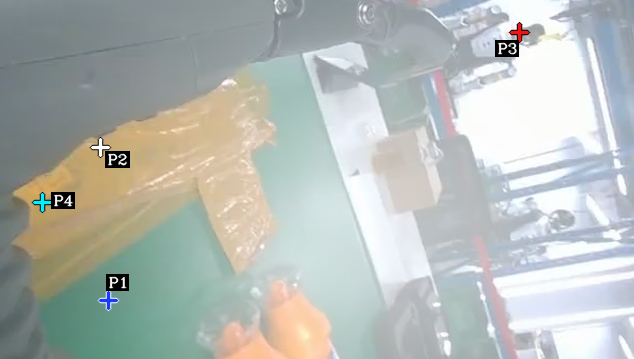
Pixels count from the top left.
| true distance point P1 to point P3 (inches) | 149.7 |
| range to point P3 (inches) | 136.7 |
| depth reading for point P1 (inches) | 14.5 |
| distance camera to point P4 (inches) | 13.0 |
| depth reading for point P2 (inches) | 15.3 |
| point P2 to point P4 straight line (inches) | 2.9 |
